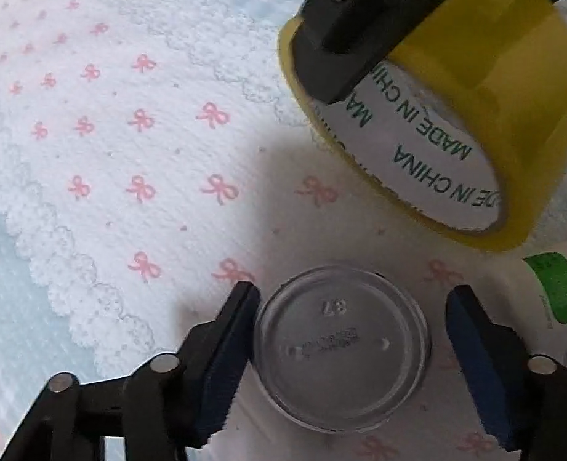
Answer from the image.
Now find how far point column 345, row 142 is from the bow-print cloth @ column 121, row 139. 11.0cm.
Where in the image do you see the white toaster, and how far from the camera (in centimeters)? Not visible.
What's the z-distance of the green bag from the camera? Not in this picture.
